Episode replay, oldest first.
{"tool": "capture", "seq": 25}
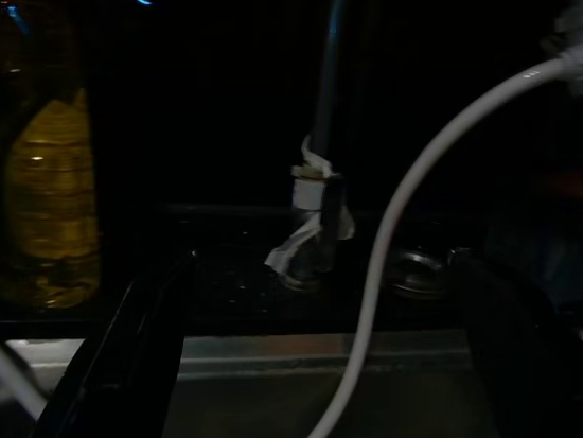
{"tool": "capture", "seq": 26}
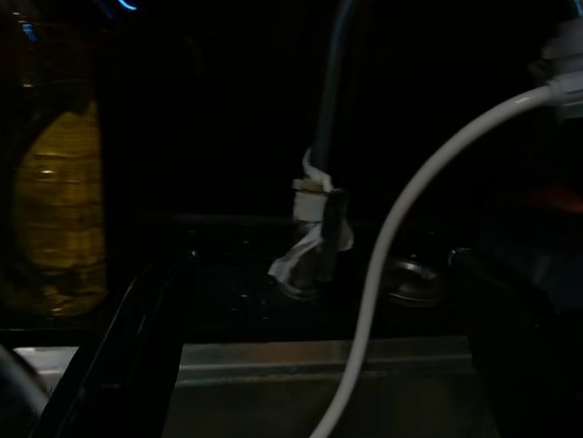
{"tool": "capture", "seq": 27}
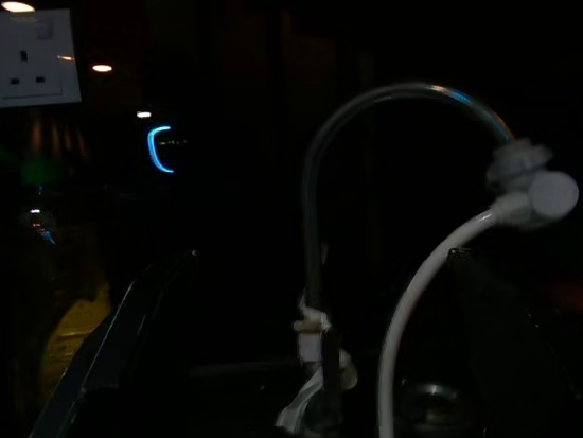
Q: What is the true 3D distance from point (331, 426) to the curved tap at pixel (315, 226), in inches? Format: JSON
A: {"answer_in": 7.0}
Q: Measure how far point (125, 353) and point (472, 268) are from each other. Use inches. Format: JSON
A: {"answer_in": 2.9}
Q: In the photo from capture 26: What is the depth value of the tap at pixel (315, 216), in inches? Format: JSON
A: {"answer_in": 13.4}
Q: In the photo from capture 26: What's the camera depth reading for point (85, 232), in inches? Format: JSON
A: {"answer_in": 12.7}
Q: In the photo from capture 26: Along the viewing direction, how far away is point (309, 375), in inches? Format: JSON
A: {"answer_in": 13.6}
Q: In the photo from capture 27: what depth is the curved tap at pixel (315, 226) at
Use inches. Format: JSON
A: {"answer_in": 13.9}
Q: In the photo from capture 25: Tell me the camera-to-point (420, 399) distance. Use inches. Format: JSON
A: {"answer_in": 13.6}
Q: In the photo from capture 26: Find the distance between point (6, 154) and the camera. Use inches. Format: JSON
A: {"answer_in": 11.7}
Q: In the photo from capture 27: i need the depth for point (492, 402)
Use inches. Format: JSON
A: {"answer_in": 3.4}
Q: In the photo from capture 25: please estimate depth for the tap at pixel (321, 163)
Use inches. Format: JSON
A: {"answer_in": 12.7}
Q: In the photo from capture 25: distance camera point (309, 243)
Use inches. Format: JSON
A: {"answer_in": 12.5}
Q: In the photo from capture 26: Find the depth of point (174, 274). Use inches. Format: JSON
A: {"answer_in": 3.5}
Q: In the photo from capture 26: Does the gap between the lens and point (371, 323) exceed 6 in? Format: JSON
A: {"answer": true}
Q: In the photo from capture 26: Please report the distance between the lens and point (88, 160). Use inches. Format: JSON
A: {"answer_in": 11.9}
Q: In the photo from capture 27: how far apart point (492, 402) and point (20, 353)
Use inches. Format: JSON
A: {"answer_in": 14.4}
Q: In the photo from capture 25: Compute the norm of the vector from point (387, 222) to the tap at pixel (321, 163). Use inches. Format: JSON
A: {"answer_in": 2.6}
